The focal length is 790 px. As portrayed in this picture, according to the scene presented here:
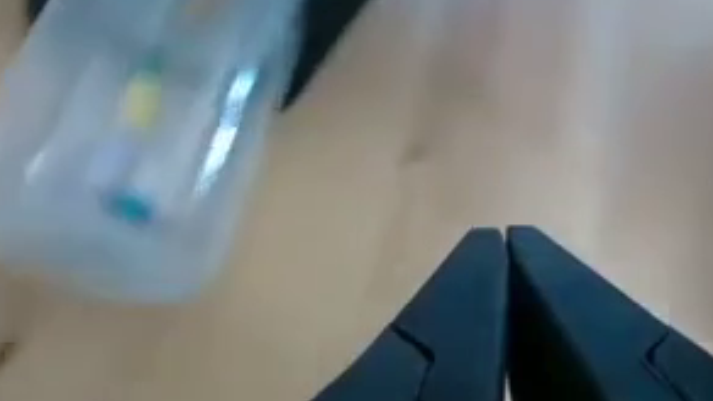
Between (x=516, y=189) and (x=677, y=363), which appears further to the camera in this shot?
(x=516, y=189)

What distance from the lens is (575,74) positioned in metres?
0.192

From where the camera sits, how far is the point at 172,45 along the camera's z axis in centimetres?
12.3

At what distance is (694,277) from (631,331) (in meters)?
0.134

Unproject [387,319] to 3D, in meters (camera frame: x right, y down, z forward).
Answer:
(0.006, 0.021, 0.147)

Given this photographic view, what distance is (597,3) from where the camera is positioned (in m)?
0.205

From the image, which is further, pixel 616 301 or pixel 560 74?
pixel 560 74

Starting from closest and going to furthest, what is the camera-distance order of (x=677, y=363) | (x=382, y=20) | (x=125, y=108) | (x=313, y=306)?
(x=677, y=363) → (x=125, y=108) → (x=313, y=306) → (x=382, y=20)

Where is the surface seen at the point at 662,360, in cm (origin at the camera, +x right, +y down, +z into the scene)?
(2.6, 1.3, 6.7)

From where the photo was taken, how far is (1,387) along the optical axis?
0.114 meters

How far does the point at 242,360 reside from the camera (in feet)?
0.432

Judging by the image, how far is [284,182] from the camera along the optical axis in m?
0.144

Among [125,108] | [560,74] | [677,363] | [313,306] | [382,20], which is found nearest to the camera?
[677,363]

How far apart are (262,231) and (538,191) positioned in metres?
0.067

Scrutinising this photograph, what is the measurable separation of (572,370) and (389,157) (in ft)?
0.305

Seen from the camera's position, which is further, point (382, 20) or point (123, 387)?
point (382, 20)

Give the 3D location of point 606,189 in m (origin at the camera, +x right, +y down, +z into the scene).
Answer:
(0.060, -0.003, 0.187)

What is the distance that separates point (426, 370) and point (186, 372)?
6.8 centimetres

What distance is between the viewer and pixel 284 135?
0.480 ft

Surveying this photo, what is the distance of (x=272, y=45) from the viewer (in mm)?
133

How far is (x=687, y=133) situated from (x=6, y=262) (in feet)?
0.556

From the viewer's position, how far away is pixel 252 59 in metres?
0.130
